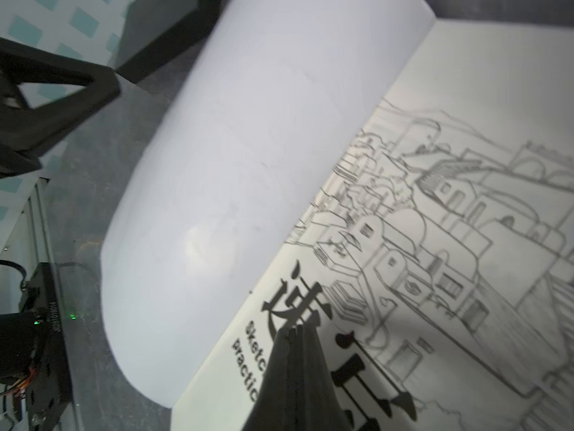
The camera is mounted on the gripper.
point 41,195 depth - 43.8 cm
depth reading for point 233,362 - 13.6 cm
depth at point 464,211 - 9.0 cm
